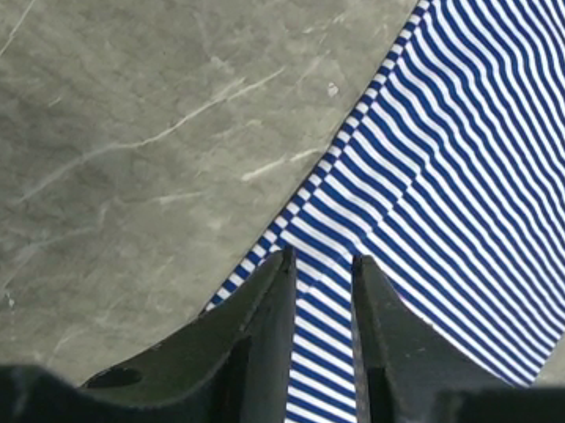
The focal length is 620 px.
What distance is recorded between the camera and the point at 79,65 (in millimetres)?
247

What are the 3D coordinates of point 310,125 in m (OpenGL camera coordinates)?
(0.015, 0.045, -0.322)

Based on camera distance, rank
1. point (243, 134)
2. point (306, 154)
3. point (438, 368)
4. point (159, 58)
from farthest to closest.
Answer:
point (306, 154), point (243, 134), point (159, 58), point (438, 368)

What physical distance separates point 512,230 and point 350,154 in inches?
7.81

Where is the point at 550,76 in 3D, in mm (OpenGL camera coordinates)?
(194, 98, -425)

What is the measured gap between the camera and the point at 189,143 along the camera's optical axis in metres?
0.29

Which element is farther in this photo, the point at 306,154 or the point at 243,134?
the point at 306,154

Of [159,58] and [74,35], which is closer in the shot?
[74,35]

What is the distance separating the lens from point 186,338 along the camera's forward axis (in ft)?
0.31

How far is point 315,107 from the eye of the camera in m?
0.32

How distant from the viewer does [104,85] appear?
256 millimetres

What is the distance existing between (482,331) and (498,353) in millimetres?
45

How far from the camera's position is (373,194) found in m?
0.36

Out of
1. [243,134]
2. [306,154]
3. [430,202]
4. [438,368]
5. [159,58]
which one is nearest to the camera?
[438,368]

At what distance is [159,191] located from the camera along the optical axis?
0.29 metres

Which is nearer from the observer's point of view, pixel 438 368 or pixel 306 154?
pixel 438 368

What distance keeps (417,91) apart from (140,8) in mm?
169

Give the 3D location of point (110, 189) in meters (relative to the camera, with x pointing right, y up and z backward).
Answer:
(-0.073, 0.010, -0.274)

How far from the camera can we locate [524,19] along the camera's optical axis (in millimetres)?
384

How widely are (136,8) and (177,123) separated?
0.05 meters

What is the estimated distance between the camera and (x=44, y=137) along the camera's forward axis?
0.823 feet

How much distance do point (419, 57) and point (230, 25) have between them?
0.401 ft

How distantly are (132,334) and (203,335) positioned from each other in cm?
22.5
